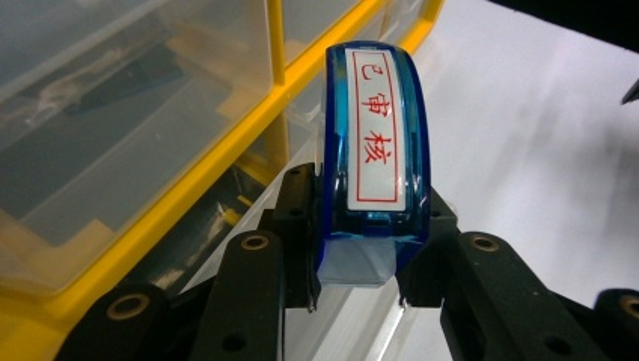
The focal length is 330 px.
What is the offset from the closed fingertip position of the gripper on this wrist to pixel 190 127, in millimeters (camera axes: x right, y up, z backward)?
(-55, 26, 0)

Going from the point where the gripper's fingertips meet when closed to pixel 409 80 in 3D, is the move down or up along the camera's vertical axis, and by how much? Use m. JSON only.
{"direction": "up", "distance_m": 0.029}

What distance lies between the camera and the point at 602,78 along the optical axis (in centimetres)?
34.4

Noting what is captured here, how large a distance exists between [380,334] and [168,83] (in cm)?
19.4

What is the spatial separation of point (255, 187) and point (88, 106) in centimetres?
16.0

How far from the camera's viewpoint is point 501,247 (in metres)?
0.072

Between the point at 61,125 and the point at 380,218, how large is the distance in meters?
0.074

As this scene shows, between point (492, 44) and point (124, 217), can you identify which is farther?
point (492, 44)

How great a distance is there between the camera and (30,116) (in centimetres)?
6.7

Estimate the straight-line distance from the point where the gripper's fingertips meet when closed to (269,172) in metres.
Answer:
0.123

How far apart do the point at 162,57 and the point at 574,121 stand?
1.204 ft

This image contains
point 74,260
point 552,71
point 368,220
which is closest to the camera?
point 368,220

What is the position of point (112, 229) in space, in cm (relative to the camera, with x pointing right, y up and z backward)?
(-6.8, -1.6, -10.6)

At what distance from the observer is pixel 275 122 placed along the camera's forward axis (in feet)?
0.571

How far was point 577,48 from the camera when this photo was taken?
1.206 ft

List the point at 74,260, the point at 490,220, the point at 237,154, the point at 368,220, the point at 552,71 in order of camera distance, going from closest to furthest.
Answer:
the point at 368,220
the point at 74,260
the point at 237,154
the point at 490,220
the point at 552,71

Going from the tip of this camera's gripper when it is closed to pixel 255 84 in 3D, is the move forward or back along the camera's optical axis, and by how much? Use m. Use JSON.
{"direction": "forward", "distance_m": 0.021}

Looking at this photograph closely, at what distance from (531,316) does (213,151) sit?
11.8 centimetres

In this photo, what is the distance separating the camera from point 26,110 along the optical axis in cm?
6.5

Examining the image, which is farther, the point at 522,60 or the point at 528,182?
the point at 522,60

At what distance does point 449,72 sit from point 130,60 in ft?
1.072

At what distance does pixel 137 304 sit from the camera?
60 millimetres

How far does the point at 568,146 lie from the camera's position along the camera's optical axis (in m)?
0.298

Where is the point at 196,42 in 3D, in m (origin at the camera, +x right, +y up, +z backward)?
(-0.036, 0.041, -0.096)

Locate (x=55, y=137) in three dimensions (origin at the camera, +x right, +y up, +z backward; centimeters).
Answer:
(-6.0, 1.0, -7.4)

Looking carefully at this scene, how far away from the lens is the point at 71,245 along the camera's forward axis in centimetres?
9.5
